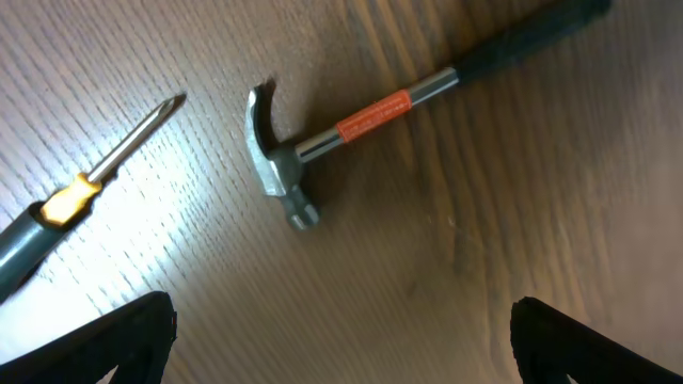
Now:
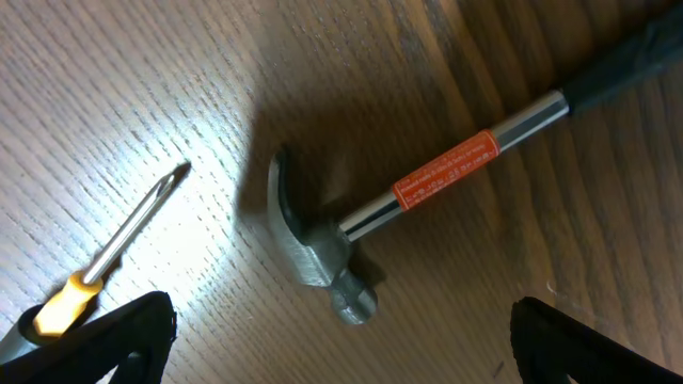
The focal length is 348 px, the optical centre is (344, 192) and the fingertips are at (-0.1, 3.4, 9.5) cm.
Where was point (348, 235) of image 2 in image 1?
[302, 157]
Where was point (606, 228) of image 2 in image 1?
[489, 177]
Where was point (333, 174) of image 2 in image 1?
[293, 112]
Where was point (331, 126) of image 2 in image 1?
[294, 76]
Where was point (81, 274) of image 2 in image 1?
[85, 175]
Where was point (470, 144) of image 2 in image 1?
[392, 97]
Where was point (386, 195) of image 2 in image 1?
[331, 130]
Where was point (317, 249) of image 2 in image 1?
[277, 164]
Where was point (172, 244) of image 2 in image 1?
[162, 161]
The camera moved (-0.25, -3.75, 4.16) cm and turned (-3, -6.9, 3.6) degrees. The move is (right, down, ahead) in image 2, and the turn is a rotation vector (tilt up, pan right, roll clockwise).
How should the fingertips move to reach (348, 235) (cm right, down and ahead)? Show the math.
Match in image 1: (302, 157)
Lens distortion: small
Without the rotation = (302, 157) rotated by (3, 6.9, -3.6) degrees = (341, 140)
Parallax in y = 140 - 235 = -95 px
Pixels from centre = 140 - 192 = -52 px
Depth = (focal length * move down - pixels from centre * move ahead) / parallax = (348 * (-3.75) - (-52) * 4.16) / (-95) = (-1305 - (-216.32)) / (-95) = -1088.68 / (-95) = 11.5 cm
Right of the camera = (x - centre x) * depth / focal length = (348 - 344) * 11.5 / 348 = 0.1 cm
Down from the camera = (y - centre y) * depth / focal length = (235 - 192) * 11.5 / 348 = 1.4 cm
Offset = (right, down, depth) - fingertips = (0.1, 1.4, 11.5) - (-0.1, 3.4, 9.5) = (0.2, -2.0, 2.0) cm
Would the fingertips close on that exact spot? no
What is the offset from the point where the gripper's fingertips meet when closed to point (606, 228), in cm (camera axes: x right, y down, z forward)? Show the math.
Match in image 1: (489, 177)
Lens distortion: small
Without the rotation = (489, 177) rotated by (3, 6.9, -3.6) degrees = (540, 146)
Parallax in y = 146 - 228 = -82 px
Pixels from centre = 146 - 192 = -46 px
Depth = (focal length * move down - pixels from centre * move ahead) / parallax = (348 * (-3.75) - (-46) * 4.16) / (-82) = (-1305 - (-191.36)) / (-82) = -1113.64 / (-82) = 13.6 cm
Right of the camera = (x - centre x) * depth / focal length = (606 - 344) * 13.6 / 348 = 10.2 cm
Down from the camera = (y - centre y) * depth / focal length = (228 - 192) * 13.6 / 348 = 1.4 cm
Offset = (right, down, depth) - fingertips = (10.2, 1.4, 13.6) - (-0.1, 3.4, 9.5) = (10.3, -2.0, 4.1) cm
Would the fingertips close on that exact spot? no
